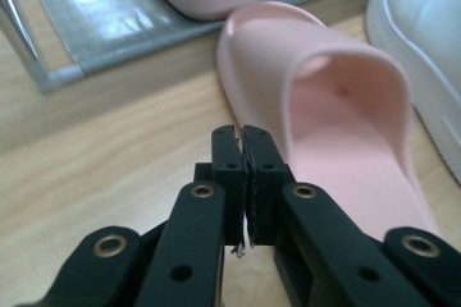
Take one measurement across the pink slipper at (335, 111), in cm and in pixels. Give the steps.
True span ~ 18.9 cm
Edge pixels: (225, 26), (414, 173)
Span in the image = sqrt((414 - 225)**2 + (173 - 26)**2) = 239 px
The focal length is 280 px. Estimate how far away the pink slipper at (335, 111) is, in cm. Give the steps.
Distance from the camera = focal length * true span / span in the image = 280 * 18.9 / 239 = 22.1 cm
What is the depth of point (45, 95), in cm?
21.6
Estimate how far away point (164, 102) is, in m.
0.222
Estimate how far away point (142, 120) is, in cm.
21.1
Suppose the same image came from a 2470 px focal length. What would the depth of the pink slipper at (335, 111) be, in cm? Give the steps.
Distance from the camera = focal length * true span / span in the image = 2470 * 18.9 / 239 = 195.3 cm
